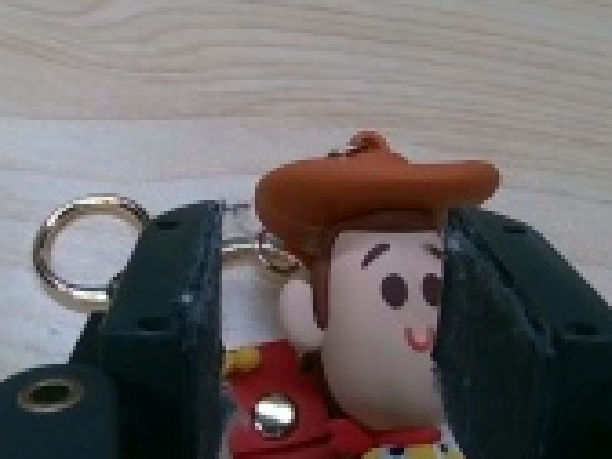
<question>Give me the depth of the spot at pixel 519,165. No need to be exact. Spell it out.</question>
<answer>seventeen centimetres</answer>
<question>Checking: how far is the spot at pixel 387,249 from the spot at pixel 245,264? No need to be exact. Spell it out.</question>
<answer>five centimetres</answer>
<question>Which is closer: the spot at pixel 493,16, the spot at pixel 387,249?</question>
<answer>the spot at pixel 387,249</answer>
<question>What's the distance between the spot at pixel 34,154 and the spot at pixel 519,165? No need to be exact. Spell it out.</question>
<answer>ten centimetres</answer>
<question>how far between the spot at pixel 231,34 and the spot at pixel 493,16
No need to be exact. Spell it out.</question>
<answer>six centimetres</answer>
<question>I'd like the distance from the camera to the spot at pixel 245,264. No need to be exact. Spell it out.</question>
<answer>fifteen centimetres</answer>
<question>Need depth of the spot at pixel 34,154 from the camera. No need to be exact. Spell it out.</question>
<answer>sixteen centimetres</answer>
